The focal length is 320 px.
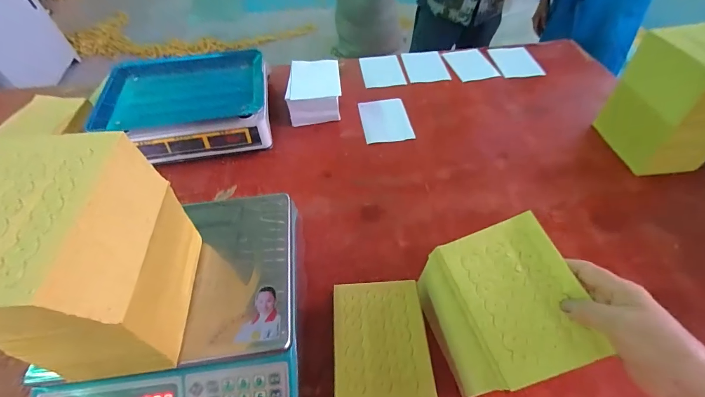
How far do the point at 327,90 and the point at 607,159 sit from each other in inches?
23.39

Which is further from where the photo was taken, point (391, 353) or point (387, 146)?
point (387, 146)

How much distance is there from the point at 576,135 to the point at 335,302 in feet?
2.080

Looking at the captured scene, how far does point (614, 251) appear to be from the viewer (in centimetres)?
53.4

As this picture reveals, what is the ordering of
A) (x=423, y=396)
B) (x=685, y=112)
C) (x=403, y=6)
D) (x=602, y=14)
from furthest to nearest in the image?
(x=403, y=6), (x=602, y=14), (x=685, y=112), (x=423, y=396)

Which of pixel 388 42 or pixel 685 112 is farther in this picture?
pixel 388 42

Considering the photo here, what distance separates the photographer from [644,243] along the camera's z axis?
0.536m

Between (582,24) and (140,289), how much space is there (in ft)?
5.660

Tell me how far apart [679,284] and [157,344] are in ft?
2.357

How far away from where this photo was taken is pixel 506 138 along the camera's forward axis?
697 millimetres

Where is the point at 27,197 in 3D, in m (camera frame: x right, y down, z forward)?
(-0.253, -0.001, 0.251)

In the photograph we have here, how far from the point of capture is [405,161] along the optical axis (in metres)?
0.660

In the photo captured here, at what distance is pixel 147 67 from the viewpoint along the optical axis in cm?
69.9

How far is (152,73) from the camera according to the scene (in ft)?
2.260

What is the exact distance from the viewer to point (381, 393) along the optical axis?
0.376 metres

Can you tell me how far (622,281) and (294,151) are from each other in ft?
1.910

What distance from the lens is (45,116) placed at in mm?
644

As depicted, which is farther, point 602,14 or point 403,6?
point 403,6

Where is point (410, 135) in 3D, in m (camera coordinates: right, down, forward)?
(0.127, -0.138, 0.710)

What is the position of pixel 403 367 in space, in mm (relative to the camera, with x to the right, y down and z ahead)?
(62, 205, 390)

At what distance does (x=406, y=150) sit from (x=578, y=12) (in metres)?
1.224

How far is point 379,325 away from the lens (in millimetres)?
423

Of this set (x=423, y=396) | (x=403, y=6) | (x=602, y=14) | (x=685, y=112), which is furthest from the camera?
(x=403, y=6)
